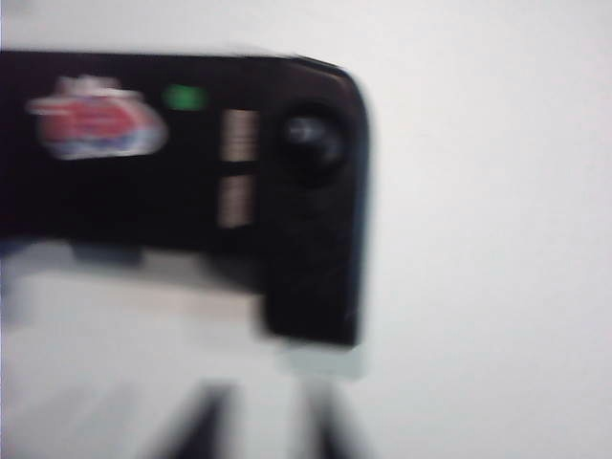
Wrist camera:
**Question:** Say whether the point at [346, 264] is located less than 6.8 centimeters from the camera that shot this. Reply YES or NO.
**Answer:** NO.

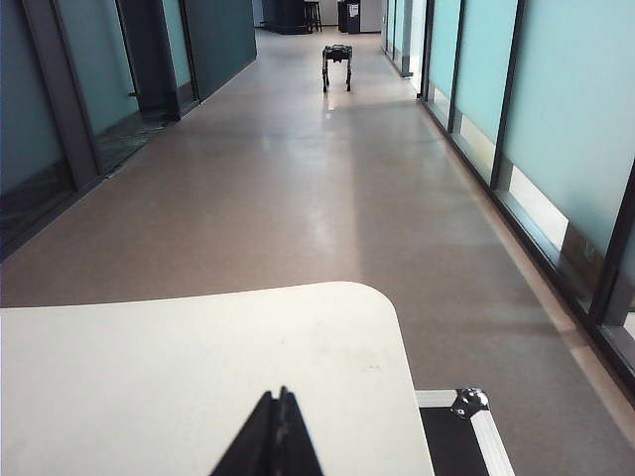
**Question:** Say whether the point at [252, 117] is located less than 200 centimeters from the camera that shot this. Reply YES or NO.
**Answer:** NO.

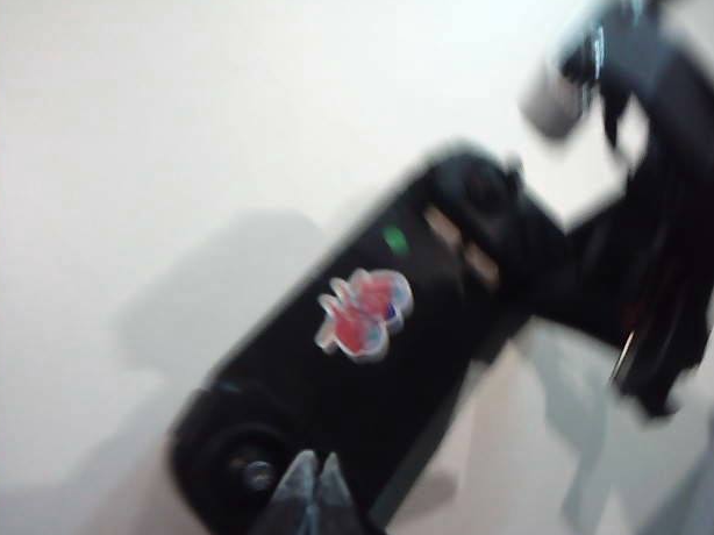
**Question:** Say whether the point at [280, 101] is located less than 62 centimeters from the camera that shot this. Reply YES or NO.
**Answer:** YES.

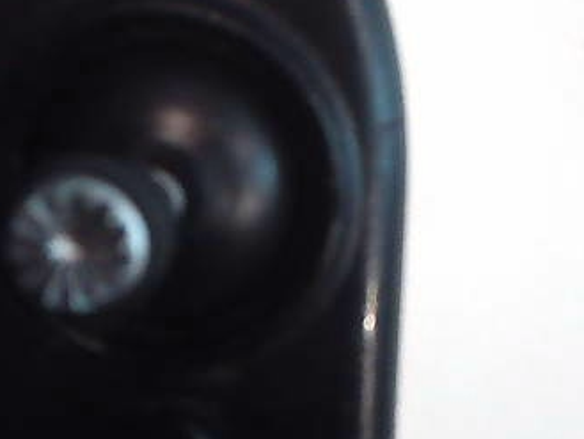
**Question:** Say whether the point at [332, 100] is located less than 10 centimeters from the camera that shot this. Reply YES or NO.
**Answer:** YES.

